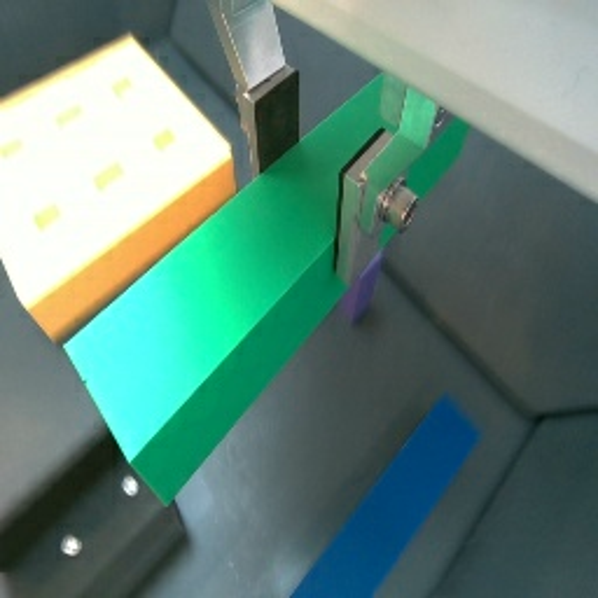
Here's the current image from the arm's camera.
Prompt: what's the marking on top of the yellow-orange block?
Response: rows of small rectangles

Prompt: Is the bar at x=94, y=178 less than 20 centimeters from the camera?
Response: No

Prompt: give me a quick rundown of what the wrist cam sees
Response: The metal gripper jaws are around a long green block held over a dark grey bin. A yellow-orange block with small rectangular marks sits to the left, and a flat blue strip lies on the bin floor toward the lower right. A bit of something purple shows behind the jaw, and there's a black part with two shiny screws at the lower left.

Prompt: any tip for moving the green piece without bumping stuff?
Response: lift it straight up, clear of the neighbouring block

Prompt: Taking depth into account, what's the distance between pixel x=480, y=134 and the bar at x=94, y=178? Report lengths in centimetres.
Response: 39.0 centimeters

